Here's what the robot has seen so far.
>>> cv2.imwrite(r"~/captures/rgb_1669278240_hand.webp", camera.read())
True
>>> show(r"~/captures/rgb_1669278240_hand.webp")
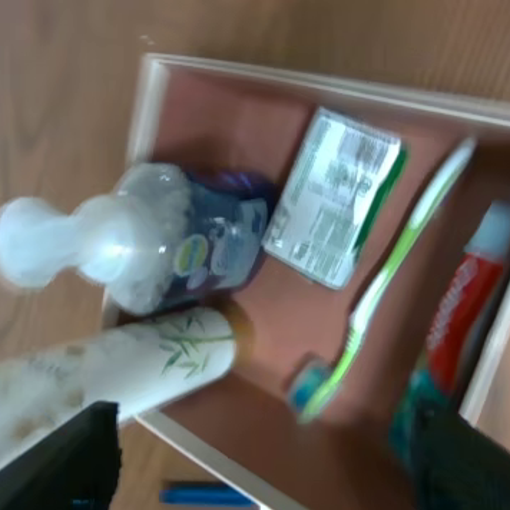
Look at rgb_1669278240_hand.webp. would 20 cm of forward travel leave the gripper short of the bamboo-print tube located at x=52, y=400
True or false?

False.

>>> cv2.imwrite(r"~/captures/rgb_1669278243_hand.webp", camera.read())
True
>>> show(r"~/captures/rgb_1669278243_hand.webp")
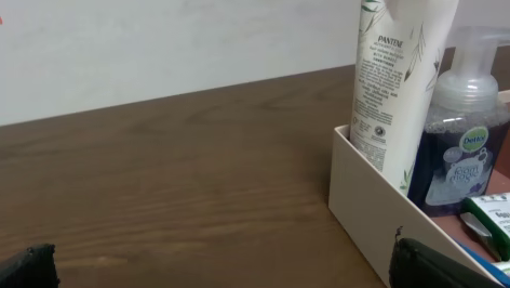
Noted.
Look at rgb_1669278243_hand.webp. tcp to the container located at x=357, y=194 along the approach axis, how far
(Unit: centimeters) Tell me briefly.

16.1 cm.

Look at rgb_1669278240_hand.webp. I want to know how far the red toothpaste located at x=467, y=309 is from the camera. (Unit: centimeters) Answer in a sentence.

That's 22.1 cm.

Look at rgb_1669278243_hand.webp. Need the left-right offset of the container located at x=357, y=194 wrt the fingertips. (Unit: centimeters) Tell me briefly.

Close to 11.3 cm right.

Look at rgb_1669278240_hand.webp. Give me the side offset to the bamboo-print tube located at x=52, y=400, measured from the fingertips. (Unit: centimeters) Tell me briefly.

8.3 cm left, approximately.

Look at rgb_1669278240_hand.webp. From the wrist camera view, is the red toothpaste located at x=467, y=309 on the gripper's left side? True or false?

False.

